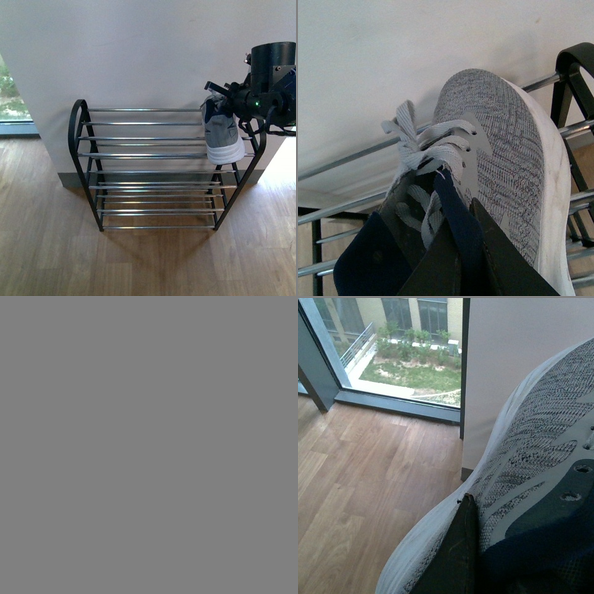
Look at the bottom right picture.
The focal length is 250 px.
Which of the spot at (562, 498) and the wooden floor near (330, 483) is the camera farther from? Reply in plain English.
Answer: It would be the wooden floor near (330, 483).
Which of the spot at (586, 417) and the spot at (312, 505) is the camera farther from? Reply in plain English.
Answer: It would be the spot at (312, 505).
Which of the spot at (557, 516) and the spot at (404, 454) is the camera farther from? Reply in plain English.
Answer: It would be the spot at (404, 454).
